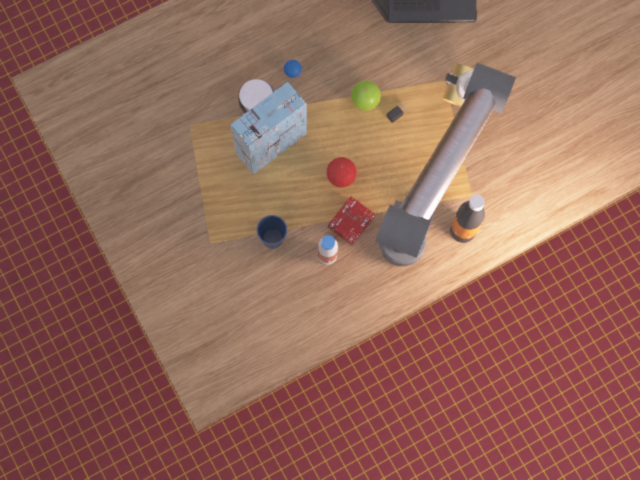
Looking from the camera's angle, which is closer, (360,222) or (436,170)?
(436,170)

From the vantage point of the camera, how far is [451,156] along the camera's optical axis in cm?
233.1

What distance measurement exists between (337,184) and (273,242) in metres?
0.20

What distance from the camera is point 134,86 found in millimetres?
2754

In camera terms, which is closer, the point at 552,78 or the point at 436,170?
the point at 436,170

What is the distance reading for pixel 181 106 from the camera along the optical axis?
274.3 cm

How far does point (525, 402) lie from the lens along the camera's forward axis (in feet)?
10.78

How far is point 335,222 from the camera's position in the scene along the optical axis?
2648 millimetres

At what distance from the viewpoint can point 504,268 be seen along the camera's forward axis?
3.38 meters

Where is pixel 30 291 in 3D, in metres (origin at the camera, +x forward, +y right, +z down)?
(3.350, -0.825, 0.147)

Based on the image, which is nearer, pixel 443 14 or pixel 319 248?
pixel 319 248

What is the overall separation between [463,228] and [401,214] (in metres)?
0.33

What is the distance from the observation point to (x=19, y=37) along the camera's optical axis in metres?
3.55

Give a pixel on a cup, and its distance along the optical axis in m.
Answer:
[272,231], 2.664 m

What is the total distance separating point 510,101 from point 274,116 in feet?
1.94

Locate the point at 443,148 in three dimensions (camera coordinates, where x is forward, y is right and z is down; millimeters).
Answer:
(2340, 246, -182)

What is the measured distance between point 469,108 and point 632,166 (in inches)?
21.55

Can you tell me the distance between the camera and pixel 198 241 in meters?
2.66
